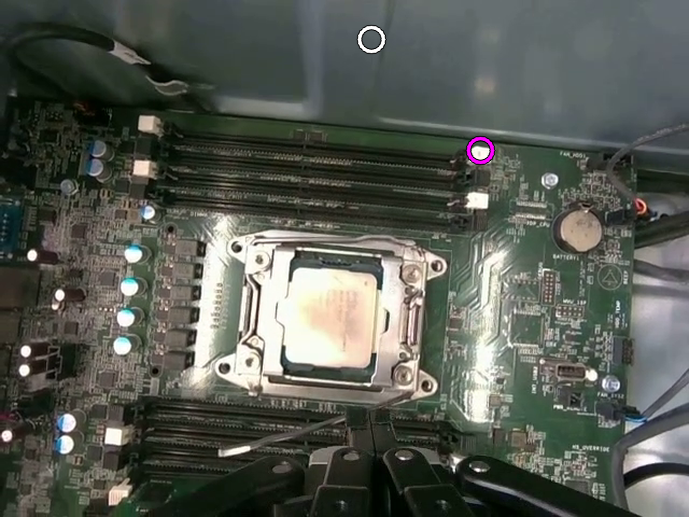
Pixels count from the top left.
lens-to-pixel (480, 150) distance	7 inches
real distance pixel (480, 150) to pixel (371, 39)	3 inches
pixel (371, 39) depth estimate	5 inches
